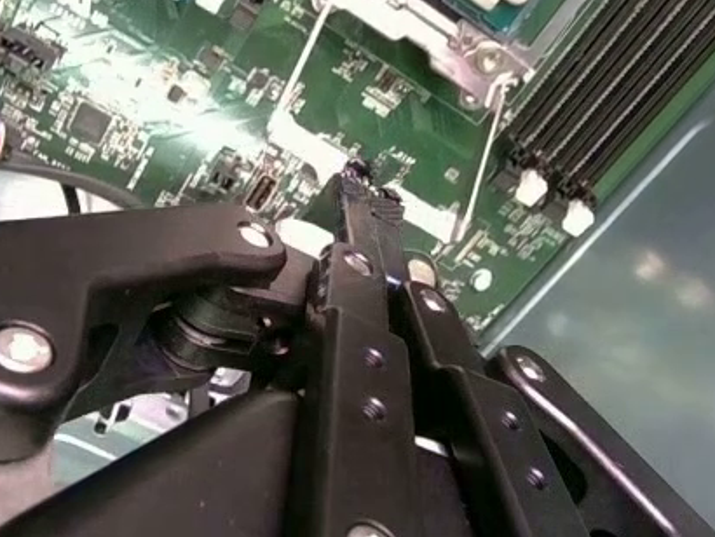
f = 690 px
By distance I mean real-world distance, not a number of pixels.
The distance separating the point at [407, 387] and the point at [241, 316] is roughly 0.032 m.
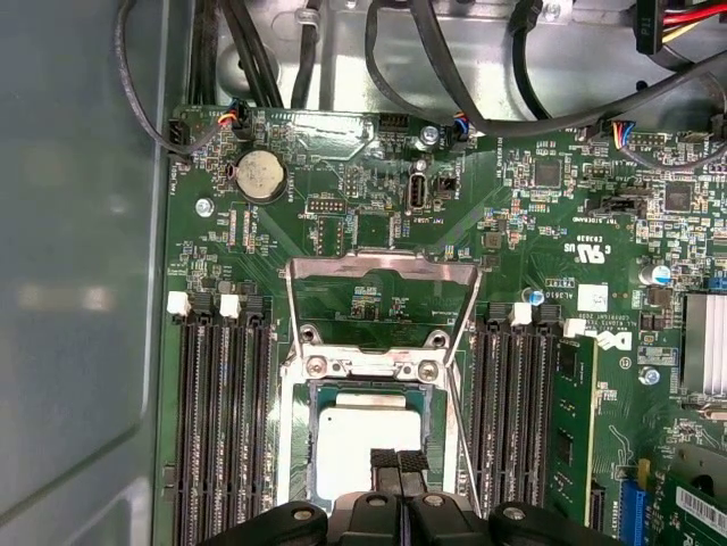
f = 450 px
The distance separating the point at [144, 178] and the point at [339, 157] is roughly 0.079 m.
